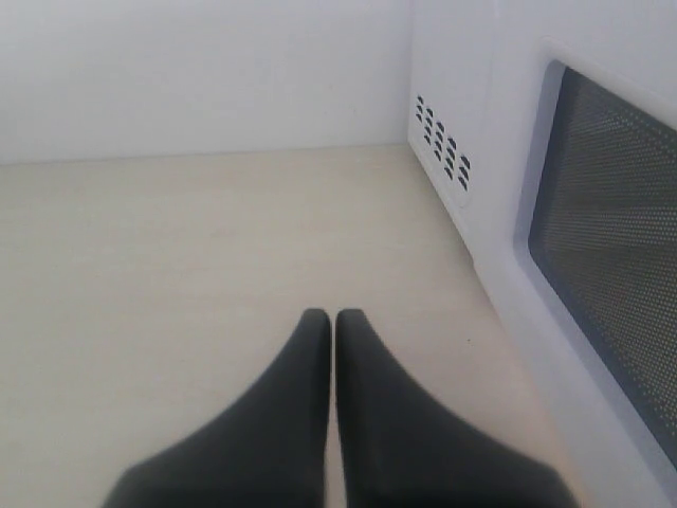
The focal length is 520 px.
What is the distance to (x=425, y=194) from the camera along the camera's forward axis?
55.8cm

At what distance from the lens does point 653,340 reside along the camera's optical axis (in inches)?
8.90

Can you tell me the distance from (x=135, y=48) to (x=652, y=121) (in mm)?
517

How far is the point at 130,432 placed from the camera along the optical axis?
31.7 cm

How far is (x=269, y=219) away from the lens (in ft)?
1.71

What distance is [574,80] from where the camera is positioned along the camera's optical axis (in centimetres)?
26.7

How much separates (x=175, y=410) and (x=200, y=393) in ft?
0.06

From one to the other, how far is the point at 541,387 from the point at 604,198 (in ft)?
0.45

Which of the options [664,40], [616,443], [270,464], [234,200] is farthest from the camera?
[234,200]

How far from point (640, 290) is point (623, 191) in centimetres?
4.5

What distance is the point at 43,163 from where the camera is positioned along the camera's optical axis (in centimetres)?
64.2

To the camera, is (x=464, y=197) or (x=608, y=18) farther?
(x=464, y=197)

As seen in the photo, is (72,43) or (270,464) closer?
(270,464)

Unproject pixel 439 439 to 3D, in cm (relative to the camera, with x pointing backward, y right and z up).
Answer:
(-6.4, 1.3, -2.6)

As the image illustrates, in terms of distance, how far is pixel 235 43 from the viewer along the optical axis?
57.4cm

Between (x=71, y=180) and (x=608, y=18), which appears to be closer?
(x=608, y=18)

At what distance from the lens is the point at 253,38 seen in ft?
1.88

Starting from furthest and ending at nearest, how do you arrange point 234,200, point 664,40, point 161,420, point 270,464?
point 234,200, point 161,420, point 664,40, point 270,464

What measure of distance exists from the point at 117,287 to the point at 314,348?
0.39 metres

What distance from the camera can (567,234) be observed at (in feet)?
0.96

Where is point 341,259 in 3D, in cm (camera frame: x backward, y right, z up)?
(-46.1, 0.4, -2.6)

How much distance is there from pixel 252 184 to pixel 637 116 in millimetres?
426

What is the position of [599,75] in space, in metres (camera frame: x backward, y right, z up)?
(-0.239, 0.119, 0.070)
